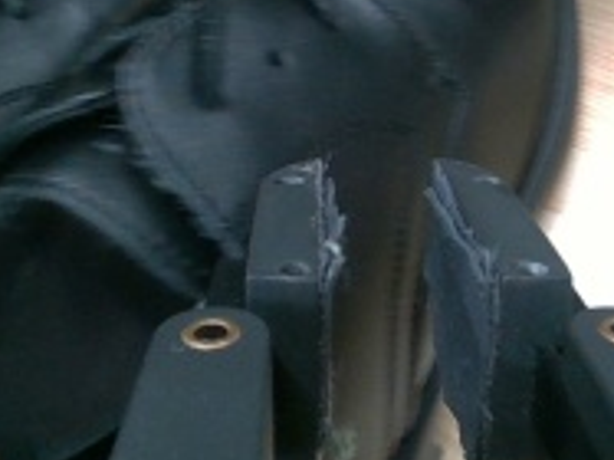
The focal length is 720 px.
Work out how far the surface at <487, 432> is from the surface at <595, 142>. [centimeters] Format: JSON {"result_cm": 13.0}
How far back from the lens is the surface at <313, 64>? [centimeters] Format: JSON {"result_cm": 12.1}
From the camera's point of view, is the surface at <549, 221> more than 30 cm away? Format: JSON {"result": false}
Estimate depth: the surface at <487, 432>. [centimeters] Format: JSON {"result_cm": 8.2}
is the surface at <595, 142> more distant from the lens than the surface at <504, 205>
Format: JSON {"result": true}
Please give distance of the surface at <313, 64> from the surface at <300, 198>. [centimeters] Format: JSON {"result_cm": 3.9}
What depth would a depth sensor at the camera report for the surface at <300, 198>? [centimeters] Format: JSON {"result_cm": 9.1}
